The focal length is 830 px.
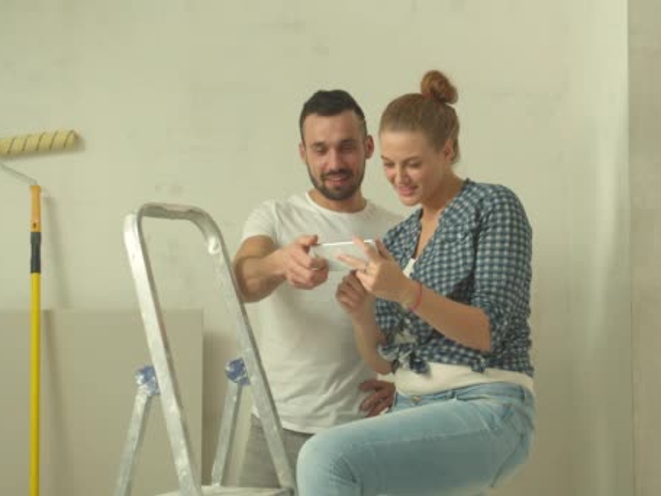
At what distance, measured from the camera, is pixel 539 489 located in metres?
2.45

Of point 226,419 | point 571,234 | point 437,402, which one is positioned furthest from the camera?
point 571,234

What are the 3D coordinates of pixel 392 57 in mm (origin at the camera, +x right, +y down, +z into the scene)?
(192, -594, 2584)

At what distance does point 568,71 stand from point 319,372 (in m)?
1.27

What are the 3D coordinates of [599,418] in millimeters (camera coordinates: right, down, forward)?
(676, 428, 2069)

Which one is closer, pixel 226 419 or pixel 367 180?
pixel 226 419

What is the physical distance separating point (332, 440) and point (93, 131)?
1833mm

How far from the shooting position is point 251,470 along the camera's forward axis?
6.20 ft

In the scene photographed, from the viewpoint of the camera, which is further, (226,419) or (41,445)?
(41,445)

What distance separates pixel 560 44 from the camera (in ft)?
8.25

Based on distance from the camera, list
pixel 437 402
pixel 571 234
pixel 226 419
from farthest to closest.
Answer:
pixel 571 234
pixel 226 419
pixel 437 402

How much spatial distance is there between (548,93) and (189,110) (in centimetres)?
112

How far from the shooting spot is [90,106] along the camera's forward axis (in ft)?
8.80

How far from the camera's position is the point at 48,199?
8.80 feet

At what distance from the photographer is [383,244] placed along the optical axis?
1.56m

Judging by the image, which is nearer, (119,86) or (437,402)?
(437,402)

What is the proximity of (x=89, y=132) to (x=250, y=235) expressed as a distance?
3.43 ft

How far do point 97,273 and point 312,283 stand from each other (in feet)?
4.44

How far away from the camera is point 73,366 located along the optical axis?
2523mm

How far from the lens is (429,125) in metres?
1.44

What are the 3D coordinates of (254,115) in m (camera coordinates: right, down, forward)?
(-0.24, -0.42, 2.62)

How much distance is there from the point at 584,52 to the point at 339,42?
758mm

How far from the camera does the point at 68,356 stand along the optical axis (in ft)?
8.29
